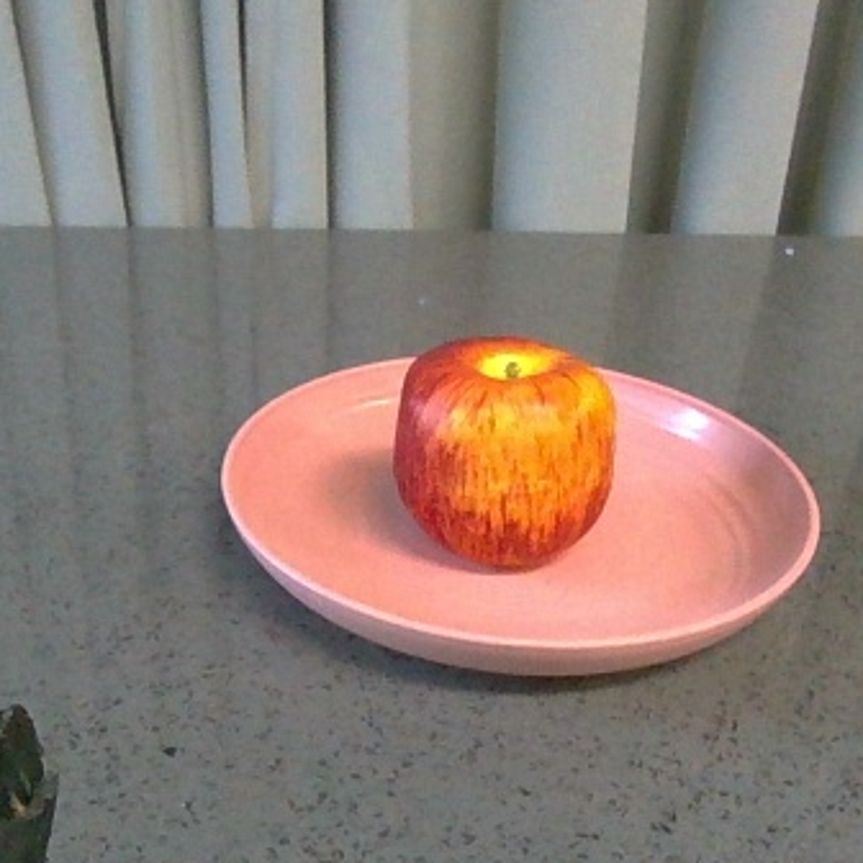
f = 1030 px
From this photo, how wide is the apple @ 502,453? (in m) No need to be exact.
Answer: About 0.07 m
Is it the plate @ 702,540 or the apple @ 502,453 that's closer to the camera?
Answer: The apple
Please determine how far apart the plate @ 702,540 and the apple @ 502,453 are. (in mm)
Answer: About 94 mm
